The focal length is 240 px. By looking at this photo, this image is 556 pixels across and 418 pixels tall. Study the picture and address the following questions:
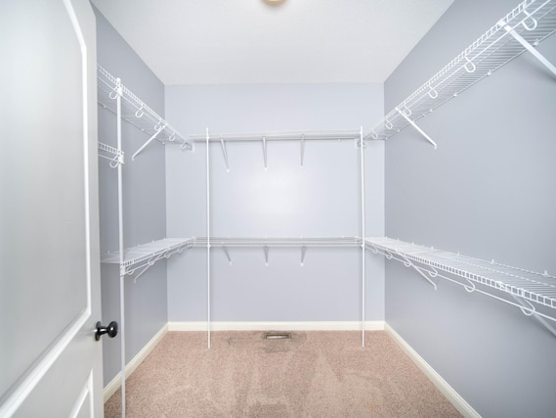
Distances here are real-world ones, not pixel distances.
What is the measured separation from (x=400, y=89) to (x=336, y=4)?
95 centimetres

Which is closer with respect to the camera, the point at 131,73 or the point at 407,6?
the point at 407,6

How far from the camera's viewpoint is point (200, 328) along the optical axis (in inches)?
93.5

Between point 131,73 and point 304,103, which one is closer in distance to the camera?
point 131,73

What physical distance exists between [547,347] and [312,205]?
66.7 inches

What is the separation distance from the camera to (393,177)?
223 centimetres

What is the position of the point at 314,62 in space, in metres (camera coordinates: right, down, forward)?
(0.30, -1.23, 2.04)

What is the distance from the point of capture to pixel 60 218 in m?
0.59

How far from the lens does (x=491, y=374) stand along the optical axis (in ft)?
4.13

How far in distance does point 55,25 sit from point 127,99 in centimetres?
101

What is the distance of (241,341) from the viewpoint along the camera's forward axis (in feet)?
7.13

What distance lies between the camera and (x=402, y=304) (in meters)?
2.10

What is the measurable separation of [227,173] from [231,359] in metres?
1.62

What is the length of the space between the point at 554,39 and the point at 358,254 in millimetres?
1827

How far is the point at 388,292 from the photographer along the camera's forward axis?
7.63 ft

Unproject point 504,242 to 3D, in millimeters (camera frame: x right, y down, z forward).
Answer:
(1090, 160, 1179)

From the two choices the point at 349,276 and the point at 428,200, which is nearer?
the point at 428,200

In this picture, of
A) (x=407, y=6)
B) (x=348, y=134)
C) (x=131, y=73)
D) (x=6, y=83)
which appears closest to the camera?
(x=6, y=83)

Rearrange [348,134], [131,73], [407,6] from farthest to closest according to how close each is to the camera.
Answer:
[348,134], [131,73], [407,6]

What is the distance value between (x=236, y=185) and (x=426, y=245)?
5.50 ft

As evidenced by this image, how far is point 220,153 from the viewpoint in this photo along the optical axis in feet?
7.76

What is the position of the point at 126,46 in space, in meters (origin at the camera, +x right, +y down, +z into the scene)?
(-1.13, -1.21, 1.79)

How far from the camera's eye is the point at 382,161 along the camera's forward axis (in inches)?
93.7
